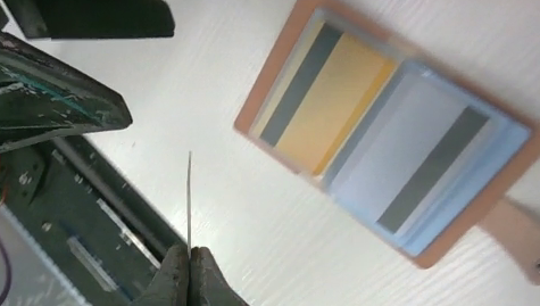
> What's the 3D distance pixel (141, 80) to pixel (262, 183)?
roughly 129 millimetres
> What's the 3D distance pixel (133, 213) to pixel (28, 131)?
roughly 271 millimetres
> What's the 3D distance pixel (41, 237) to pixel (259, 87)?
roughly 308 millimetres
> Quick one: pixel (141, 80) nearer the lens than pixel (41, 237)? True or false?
true
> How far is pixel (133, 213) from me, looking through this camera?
roughly 428 millimetres
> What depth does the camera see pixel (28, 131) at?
roughly 167 millimetres
